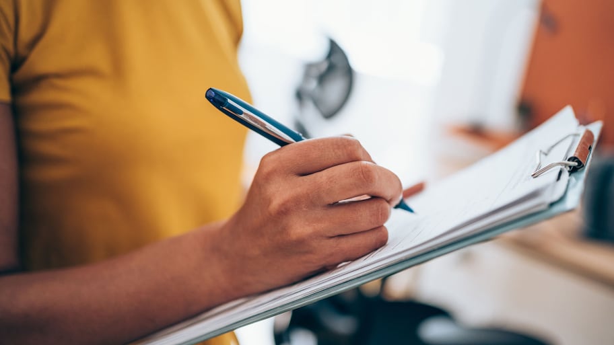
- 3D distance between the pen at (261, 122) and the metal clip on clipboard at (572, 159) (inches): 7.0
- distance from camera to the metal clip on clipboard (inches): 10.4
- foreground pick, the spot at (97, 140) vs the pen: pen
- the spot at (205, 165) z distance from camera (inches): 17.6
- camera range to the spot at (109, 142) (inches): 15.1
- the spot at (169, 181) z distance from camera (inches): 16.8
